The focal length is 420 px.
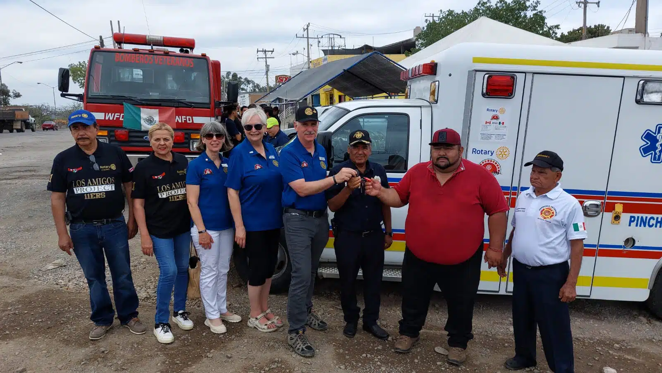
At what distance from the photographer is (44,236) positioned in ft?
20.9

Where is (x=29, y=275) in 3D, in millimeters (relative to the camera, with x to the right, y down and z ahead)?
(-3522, 1036, 4961)

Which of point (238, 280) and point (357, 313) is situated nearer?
point (357, 313)

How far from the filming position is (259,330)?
3750mm

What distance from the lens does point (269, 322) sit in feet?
12.3

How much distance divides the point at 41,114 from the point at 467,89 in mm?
66123

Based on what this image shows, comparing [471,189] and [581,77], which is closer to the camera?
[471,189]

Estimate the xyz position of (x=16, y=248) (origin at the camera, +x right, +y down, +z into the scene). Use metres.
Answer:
(-4.33, 0.86, 5.84)

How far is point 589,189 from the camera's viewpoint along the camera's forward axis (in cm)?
373

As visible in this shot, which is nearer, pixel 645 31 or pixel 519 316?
pixel 519 316

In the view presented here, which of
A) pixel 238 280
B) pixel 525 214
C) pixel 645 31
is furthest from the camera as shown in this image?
pixel 645 31

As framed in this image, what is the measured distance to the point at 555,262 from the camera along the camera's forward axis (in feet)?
9.50

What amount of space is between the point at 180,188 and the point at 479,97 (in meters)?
2.66

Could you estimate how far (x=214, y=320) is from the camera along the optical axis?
12.2ft

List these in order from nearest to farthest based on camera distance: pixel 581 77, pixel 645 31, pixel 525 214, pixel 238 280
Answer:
1. pixel 525 214
2. pixel 581 77
3. pixel 238 280
4. pixel 645 31

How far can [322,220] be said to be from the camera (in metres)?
3.40

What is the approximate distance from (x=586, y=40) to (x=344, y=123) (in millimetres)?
15237

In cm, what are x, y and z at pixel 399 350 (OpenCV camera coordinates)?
(55, 132, 342)

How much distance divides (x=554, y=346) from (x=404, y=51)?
2187 inches

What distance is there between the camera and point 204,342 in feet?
11.6

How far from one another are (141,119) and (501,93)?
5.98 m

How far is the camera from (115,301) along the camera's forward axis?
3617mm

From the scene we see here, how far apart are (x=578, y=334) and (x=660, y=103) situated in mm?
2151
